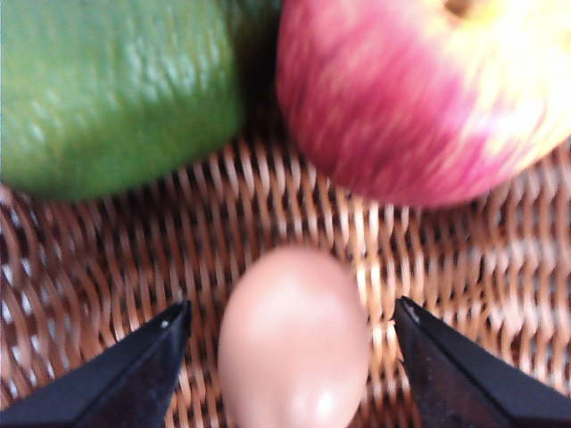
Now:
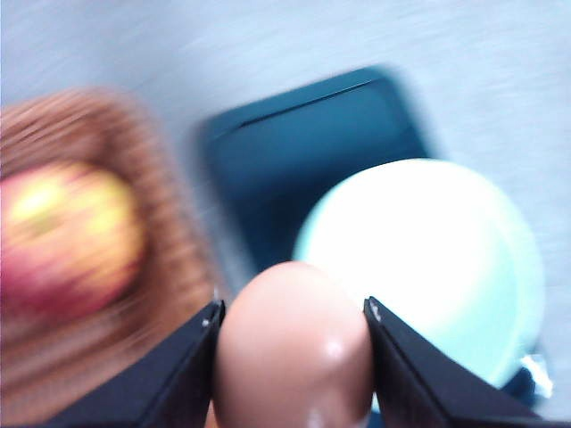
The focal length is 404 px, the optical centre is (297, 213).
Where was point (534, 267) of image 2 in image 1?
out of view
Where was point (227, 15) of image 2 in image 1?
out of view
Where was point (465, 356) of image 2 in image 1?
out of view
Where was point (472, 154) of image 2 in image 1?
out of view
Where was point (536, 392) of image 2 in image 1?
out of view
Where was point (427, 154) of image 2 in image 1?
out of view
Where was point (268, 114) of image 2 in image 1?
out of view
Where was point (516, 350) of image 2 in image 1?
out of view
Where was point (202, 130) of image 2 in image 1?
out of view
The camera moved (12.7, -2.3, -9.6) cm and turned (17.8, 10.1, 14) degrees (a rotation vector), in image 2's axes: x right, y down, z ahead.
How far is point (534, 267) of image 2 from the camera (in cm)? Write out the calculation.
In image 1: out of view, so can't triangulate
Depth by eye ~ 31.1 cm
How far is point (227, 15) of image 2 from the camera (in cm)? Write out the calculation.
In image 1: out of view, so can't triangulate
Depth by eye ~ 31.4 cm
